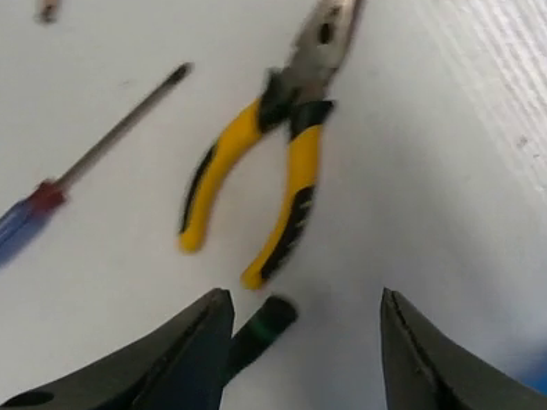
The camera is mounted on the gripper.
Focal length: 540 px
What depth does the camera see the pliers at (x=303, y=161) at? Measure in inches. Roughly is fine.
10
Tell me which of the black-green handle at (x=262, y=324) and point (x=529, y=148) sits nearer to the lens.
point (x=529, y=148)
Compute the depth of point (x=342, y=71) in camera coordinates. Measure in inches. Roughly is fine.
10
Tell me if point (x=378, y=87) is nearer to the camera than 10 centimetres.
nope
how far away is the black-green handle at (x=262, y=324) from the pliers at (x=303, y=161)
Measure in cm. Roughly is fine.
8
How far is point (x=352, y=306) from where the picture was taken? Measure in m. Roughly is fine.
0.26
